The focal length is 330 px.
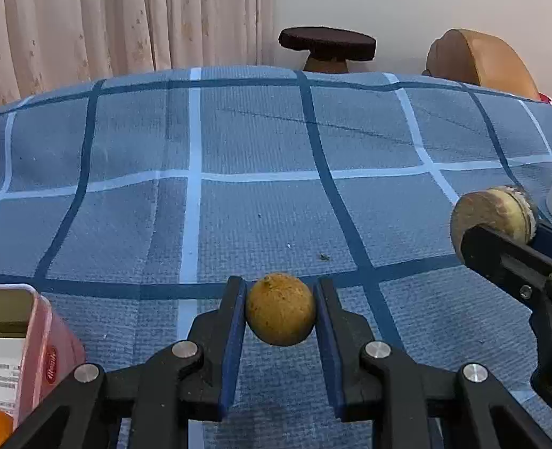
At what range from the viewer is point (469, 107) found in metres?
0.303

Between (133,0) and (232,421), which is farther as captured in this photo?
(133,0)

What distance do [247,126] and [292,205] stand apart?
0.092m

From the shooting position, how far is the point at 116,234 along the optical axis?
206 millimetres

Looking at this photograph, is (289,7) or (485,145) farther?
(289,7)

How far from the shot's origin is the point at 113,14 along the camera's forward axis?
3.130ft

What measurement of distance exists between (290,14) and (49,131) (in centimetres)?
237.8

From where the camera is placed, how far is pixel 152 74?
0.937 ft

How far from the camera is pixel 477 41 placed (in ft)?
3.330

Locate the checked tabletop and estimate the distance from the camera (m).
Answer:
(220, 155), 0.265 m

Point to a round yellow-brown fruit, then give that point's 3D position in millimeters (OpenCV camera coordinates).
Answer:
(280,309), at (1, 28, 106)

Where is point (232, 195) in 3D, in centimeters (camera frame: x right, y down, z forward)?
(-3.2, -2.0, 23.4)

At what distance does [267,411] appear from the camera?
0.425 ft

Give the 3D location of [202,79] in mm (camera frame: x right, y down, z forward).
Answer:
(-70, -136, 284)

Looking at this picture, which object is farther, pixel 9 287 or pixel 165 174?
pixel 165 174

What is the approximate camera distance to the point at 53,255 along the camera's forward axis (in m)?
0.189

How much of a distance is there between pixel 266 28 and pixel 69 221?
231.5 cm

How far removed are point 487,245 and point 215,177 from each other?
19.6 centimetres

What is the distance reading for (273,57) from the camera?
7.454 ft
